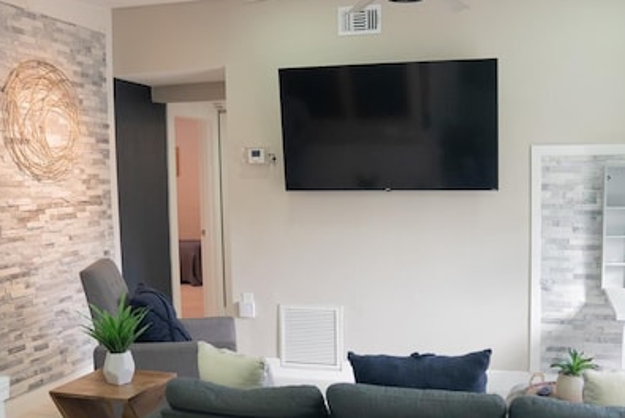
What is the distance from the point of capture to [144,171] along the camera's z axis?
6221mm

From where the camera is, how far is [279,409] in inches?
102

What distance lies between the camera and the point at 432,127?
4878 millimetres

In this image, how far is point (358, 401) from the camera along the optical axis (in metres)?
2.49

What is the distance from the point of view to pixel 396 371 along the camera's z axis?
2689mm

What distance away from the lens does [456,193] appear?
501 cm

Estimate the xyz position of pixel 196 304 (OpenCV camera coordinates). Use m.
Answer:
(-1.31, 1.10, 8.19)

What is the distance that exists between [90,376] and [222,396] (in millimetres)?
985

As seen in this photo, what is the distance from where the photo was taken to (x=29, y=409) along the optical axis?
4.90 meters

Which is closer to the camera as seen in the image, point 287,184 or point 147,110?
point 287,184

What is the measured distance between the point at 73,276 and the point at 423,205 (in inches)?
104

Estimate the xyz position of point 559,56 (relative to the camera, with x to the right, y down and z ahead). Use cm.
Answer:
(168, -104, 478)

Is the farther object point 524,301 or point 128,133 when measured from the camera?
point 128,133

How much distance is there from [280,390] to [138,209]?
379 centimetres

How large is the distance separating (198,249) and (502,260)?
4710 millimetres

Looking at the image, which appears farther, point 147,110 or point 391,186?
point 147,110

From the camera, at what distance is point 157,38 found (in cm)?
572

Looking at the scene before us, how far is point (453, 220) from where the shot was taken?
198 inches

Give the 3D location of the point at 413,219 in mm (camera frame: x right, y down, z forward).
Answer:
(738, 76, 5126)

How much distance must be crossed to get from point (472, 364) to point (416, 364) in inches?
8.3

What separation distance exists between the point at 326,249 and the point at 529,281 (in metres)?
1.51
